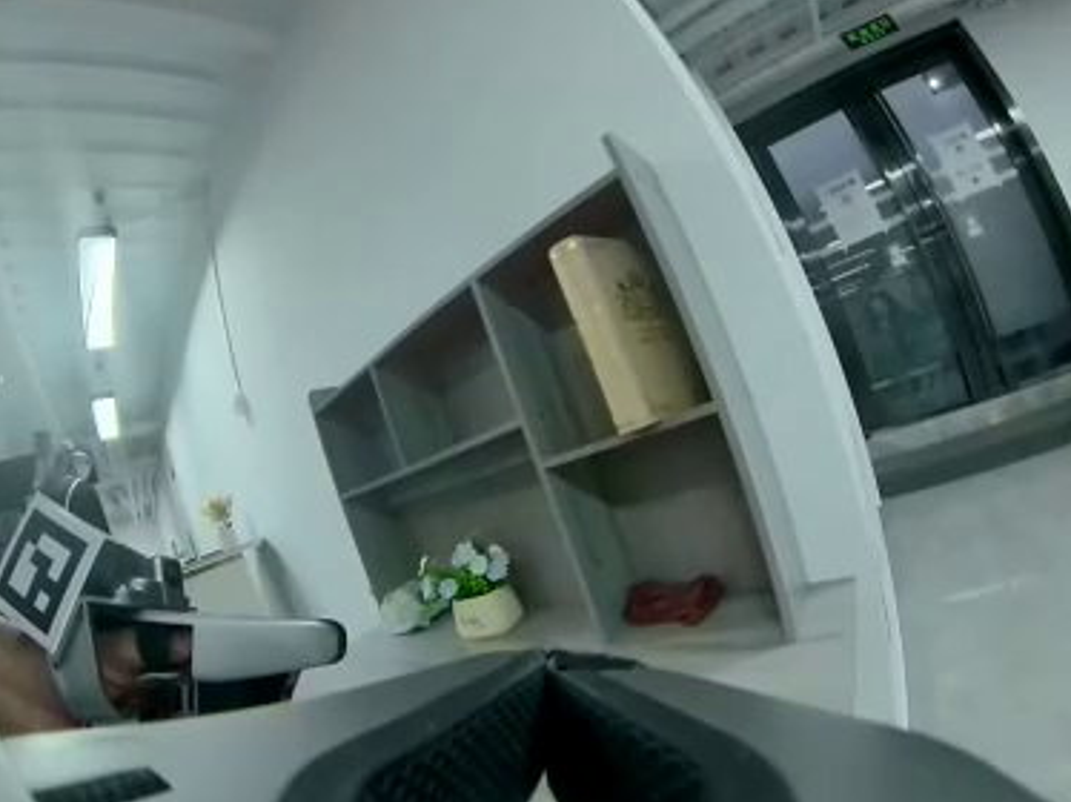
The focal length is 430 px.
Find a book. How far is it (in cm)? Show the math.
Pixel: (622, 327)
Edges: (592, 235), (665, 419)
Span in pixels = sqrt((665 - 592)^2 + (419 - 235)^2) = 198 px
Actual span ≈ 22.8 cm
Distance from the camera = focal length * actual span / span in pixels = 430 * 22.8 / 198 = 49.5 cm
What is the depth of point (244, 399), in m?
1.720
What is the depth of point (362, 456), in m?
1.034
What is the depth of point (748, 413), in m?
0.487
